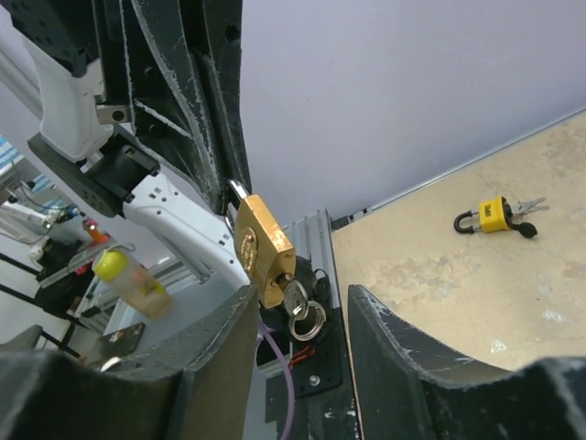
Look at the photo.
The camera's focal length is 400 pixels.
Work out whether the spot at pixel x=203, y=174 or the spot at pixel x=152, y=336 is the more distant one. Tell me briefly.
Probably the spot at pixel x=152, y=336.
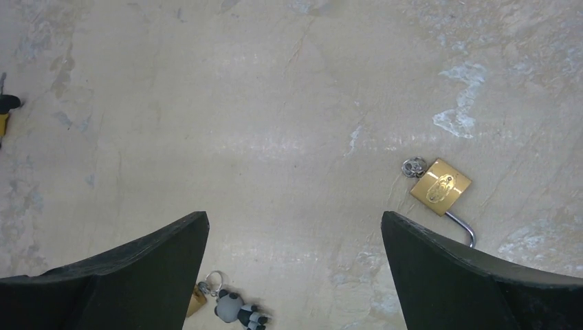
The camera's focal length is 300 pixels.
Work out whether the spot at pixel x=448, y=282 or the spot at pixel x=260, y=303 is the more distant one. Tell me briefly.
Probably the spot at pixel x=260, y=303.
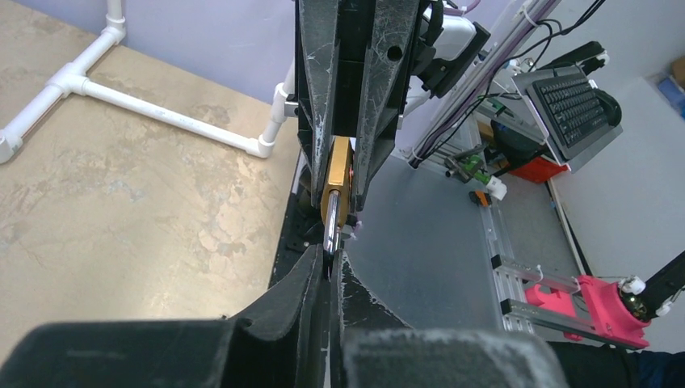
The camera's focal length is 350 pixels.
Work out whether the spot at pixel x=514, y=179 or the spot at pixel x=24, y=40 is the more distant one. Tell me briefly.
Probably the spot at pixel x=514, y=179.
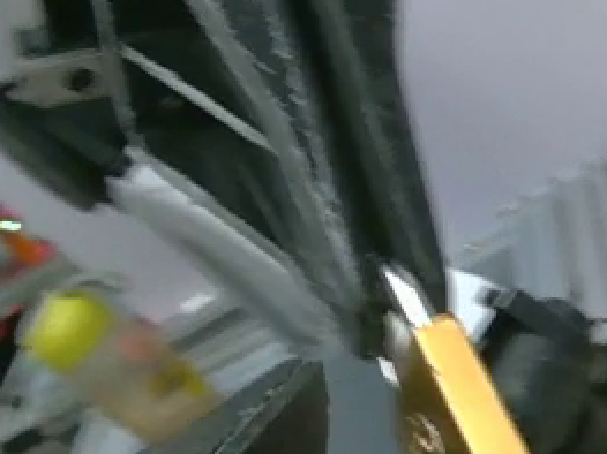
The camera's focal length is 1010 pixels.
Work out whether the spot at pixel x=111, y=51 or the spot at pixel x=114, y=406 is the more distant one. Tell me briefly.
Probably the spot at pixel x=114, y=406.
